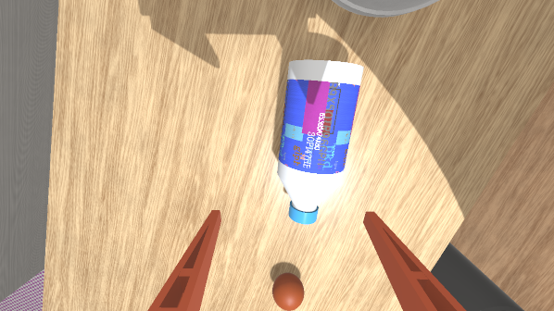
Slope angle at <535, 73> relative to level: 0 deg
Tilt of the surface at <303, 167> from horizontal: 20 deg
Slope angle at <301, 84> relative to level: 41 deg
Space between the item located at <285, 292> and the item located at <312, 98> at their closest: 9.5 cm
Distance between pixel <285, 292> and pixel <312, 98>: 22.7 cm
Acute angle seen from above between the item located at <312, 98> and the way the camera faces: 2 deg
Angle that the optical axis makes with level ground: 73 deg
